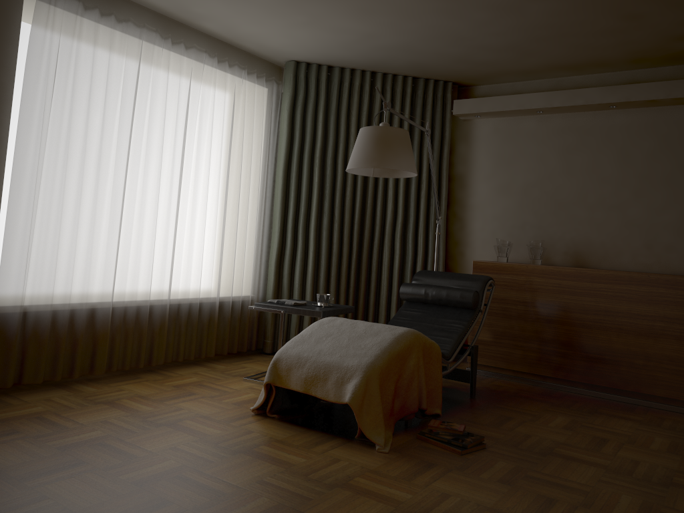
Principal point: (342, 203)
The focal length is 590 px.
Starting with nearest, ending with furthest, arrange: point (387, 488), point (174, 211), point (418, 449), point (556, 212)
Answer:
point (387, 488) < point (418, 449) < point (174, 211) < point (556, 212)

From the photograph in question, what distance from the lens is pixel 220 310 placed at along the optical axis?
4569mm

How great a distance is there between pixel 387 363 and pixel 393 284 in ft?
7.10

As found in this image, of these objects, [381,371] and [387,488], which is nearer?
[387,488]

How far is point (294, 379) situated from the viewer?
9.93ft

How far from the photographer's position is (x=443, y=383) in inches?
168

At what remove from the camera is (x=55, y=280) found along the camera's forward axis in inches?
136

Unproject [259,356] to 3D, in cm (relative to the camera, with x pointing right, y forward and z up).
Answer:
(-67, 479, -124)

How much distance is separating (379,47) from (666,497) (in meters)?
3.36

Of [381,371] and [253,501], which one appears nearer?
[253,501]

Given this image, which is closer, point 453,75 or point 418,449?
point 418,449

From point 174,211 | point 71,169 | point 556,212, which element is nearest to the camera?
point 71,169

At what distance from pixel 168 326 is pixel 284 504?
229 cm

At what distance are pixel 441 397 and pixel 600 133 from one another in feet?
8.62

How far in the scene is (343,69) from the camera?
5.12 meters

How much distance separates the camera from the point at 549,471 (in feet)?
8.63

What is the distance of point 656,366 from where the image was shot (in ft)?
13.0

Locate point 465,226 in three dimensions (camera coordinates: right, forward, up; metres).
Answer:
(1.11, 5.31, -0.21)

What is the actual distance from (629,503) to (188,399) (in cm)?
228

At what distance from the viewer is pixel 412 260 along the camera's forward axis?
511cm

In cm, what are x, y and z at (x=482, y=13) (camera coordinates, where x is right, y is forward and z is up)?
(89, 375, 121)

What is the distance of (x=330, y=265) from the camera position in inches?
197

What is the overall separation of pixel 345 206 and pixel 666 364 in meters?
2.63
